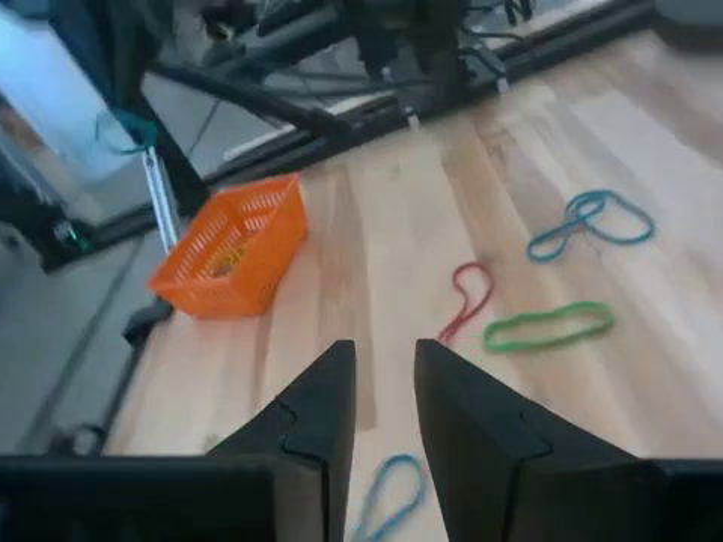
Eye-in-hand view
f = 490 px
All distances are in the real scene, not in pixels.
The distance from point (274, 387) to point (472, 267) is 17.3 cm.
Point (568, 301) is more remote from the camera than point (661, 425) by 7.5 cm.
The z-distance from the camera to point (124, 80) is 37.7 cm.
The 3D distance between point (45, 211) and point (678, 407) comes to 76.1 cm.
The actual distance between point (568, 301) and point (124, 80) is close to 36.6 cm.
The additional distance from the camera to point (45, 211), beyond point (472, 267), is 30.3 cm.
